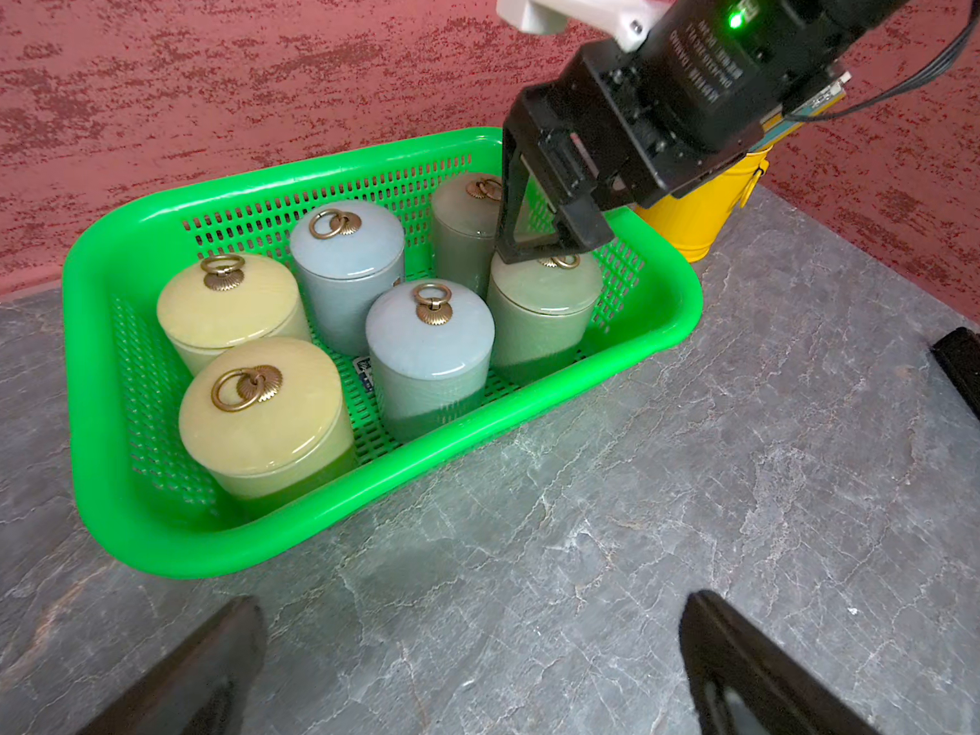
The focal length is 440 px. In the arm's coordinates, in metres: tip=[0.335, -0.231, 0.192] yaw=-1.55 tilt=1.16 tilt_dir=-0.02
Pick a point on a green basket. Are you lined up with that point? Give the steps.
Green basket: at (156, 509)
Where the gripper would land, going straight down: (442, 694)
Offset right in the picture ≈ -0.138 m
Offset up in the picture ≈ 0.059 m
Picture right, in the arm's axes = (cos(yaw), sin(yaw)) = (cos(-1.55), sin(-1.55)) = (0.021, -1.000)
Picture up, in the arm's axes = (-sin(yaw), cos(yaw)) = (1.000, 0.021)
Move = offset right * picture right + offset up * picture up = -0.138 * (0.021, -1.000) + 0.059 * (1.000, 0.021) = (0.056, 0.139) m
Target = tip + move = (0.335, -0.231) + (0.056, 0.139) = (0.391, -0.092) m
Length of the move = sqrt(0.056^2 + 0.139^2) = 0.150 m
Lined up (within 0.02 m)? 0.150 >= 0.02, so no
